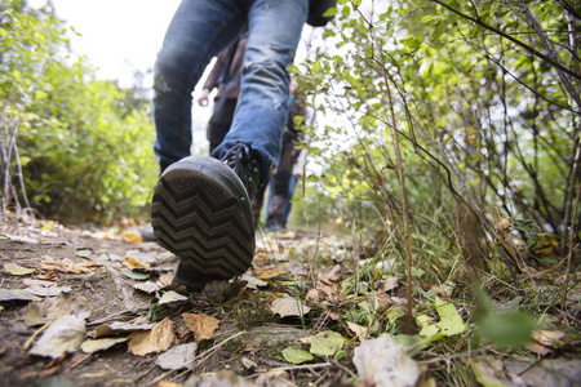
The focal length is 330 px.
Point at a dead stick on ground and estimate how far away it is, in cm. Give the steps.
Pixel: (216, 347)
Endpoints: (194, 365), (245, 332)
Size in the image = √((245 - 194)² + (365 - 332)²) = 61 px
Real size ≈ 6.4 cm
Distance = focal length × real size / size in the image = 330 × 6.4 / 61 = 34.6 cm
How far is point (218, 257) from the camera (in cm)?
45.0
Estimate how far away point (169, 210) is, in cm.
42.5
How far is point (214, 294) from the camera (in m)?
0.467
